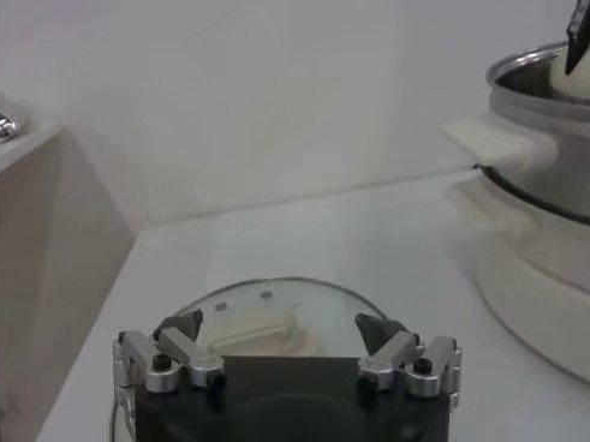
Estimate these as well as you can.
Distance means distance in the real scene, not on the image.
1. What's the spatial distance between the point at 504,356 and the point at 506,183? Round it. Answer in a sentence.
Going straight from the point at 504,356 to the point at 506,183 covers 16 cm.
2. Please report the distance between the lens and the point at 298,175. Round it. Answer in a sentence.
From the lens, the point at 298,175 is about 66 cm away.
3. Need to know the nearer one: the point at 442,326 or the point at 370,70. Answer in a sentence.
Of the point at 442,326 and the point at 370,70, the lower depth value goes to the point at 442,326.
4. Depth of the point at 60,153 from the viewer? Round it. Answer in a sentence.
The point at 60,153 lies at roughly 62 cm from the camera.
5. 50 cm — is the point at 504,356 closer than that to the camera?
yes
